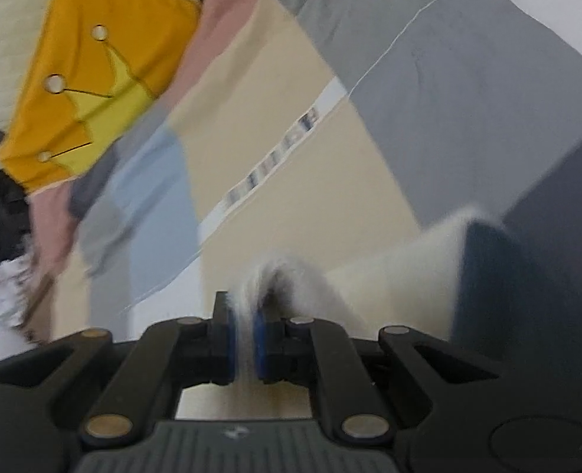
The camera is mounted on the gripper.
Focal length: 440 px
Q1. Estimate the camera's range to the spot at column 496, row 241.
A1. 23.6 centimetres

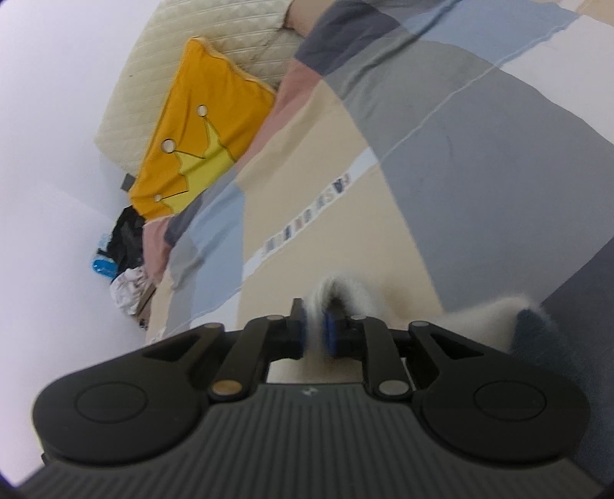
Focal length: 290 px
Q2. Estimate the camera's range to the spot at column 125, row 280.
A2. 101.0 centimetres

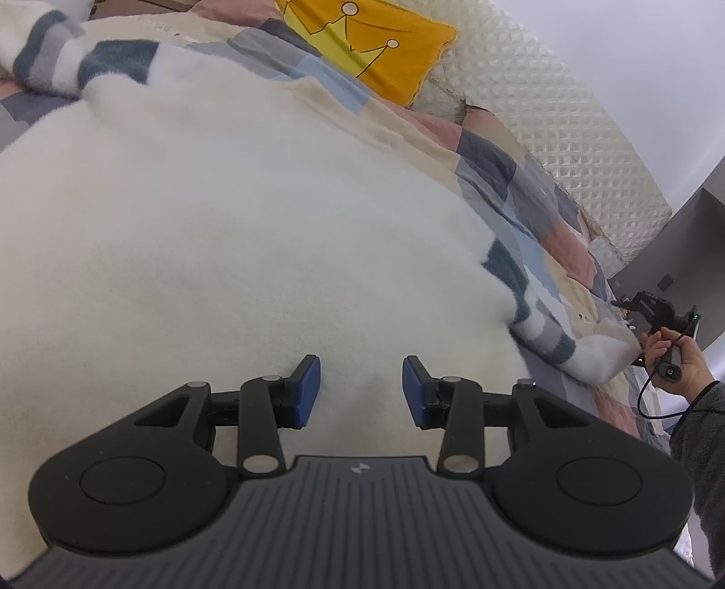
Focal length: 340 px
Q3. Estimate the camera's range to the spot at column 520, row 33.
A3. 78.4 centimetres

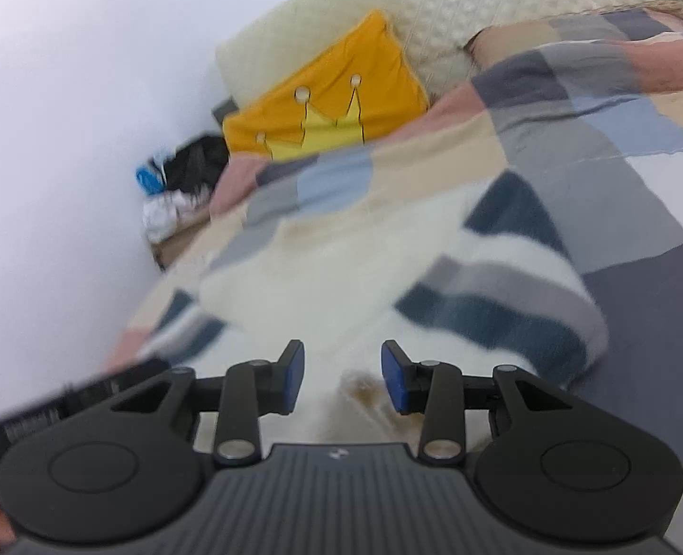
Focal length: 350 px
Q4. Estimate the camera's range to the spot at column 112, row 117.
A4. 116.6 centimetres

